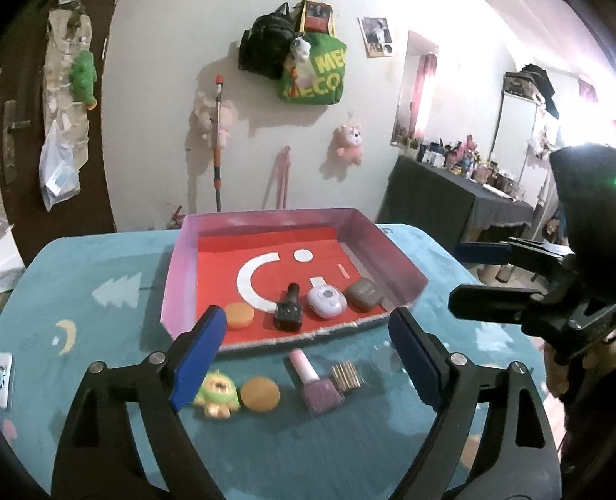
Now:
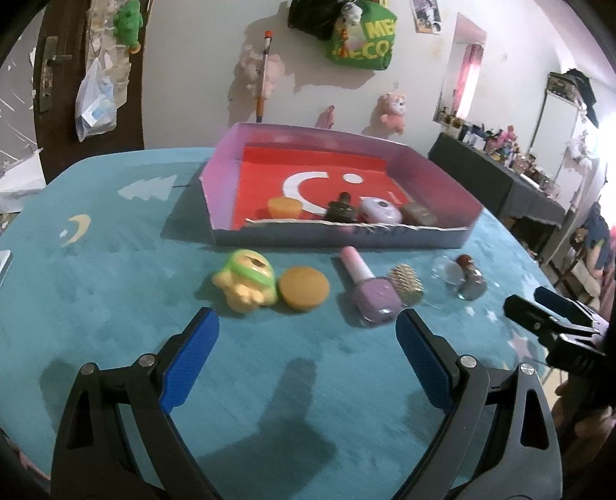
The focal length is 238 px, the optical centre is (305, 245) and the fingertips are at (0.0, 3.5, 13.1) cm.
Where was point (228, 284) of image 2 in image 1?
[202, 405]
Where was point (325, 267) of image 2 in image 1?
[278, 369]
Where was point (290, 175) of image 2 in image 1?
[244, 263]
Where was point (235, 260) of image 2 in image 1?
[204, 387]
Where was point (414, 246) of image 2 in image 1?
[359, 329]
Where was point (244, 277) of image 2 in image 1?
[213, 400]
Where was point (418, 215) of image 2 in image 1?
[363, 295]
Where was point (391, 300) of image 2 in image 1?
[332, 399]
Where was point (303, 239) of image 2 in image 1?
[256, 349]
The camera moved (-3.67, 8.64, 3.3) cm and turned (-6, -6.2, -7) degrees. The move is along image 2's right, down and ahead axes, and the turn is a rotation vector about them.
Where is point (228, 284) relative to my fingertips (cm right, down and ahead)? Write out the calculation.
Same point in image 1: (202, 405)
Lens distortion: too large to triangulate
Depth by eye ≈ 15.0 cm
Right of the camera ≈ -5.1 cm
Down from the camera ≈ 2.6 cm
From the fingertips = (right, down, depth) − fingertips = (-5.1, 2.6, 15.0) − (0.0, 3.5, 13.1) = (-5.1, -0.9, 1.9) cm
Would the fingertips close on that exact spot? no
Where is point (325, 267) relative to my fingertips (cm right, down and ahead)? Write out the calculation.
Same point in image 1: (278, 369)
Lens distortion: too large to triangulate
Depth by eye ≈ 21.6 cm
Right of the camera = (x − centre x) × depth / focal length = (325 − 305) × 21.6 / 238 = 1.8 cm
Down from the camera = (y − centre y) × depth / focal length = (267 − 245) × 21.6 / 238 = 2.0 cm
From the fingertips = (right, down, depth) − fingertips = (1.8, 2.0, 21.6) − (0.0, 3.5, 13.1) = (1.8, -1.5, 8.5) cm
Would the fingertips close on that exact spot? no
